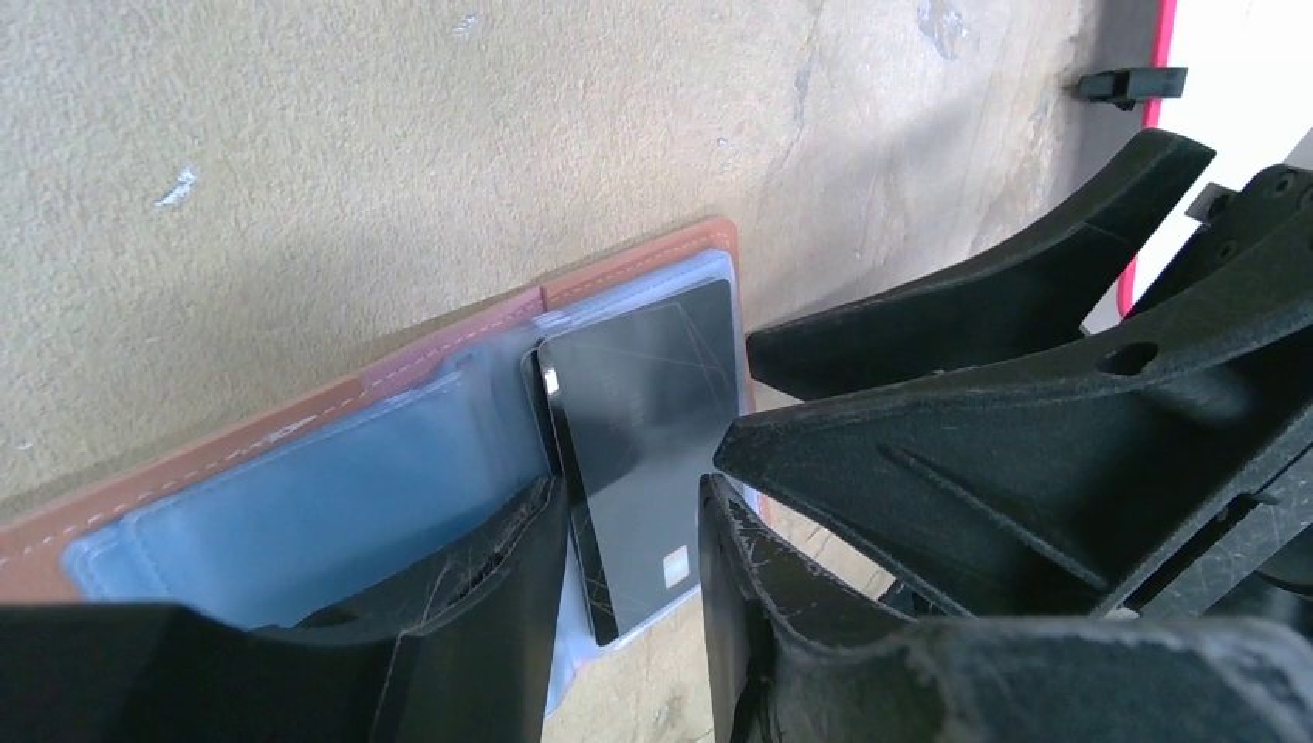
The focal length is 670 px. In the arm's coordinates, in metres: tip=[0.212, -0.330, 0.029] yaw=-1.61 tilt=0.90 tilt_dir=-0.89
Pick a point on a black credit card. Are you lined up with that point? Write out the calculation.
Black credit card: pixel (640, 378)
Where the gripper would land if lowered straight down: (597, 473)
Gap right in the picture ≈ 0.013 m
Gap up in the picture ≈ 0.022 m
Picture right, in the arm's axes = (cos(yaw), sin(yaw)) = (cos(-1.61), sin(-1.61)) = (-0.039, -0.999)
Picture up, in the arm's axes = (-sin(yaw), cos(yaw)) = (0.999, -0.039)
Move = gap right × picture right + gap up × picture up = 0.013 × (-0.039, -0.999) + 0.022 × (0.999, -0.039) = (0.021, -0.014) m
Target = tip + move = (0.212, -0.330) + (0.021, -0.014) = (0.233, -0.344) m
Distance to move = √(0.021² + (-0.014)²) = 0.025 m
Lined up (within 0.02 m)? 0.025 ≥ 0.02, so no
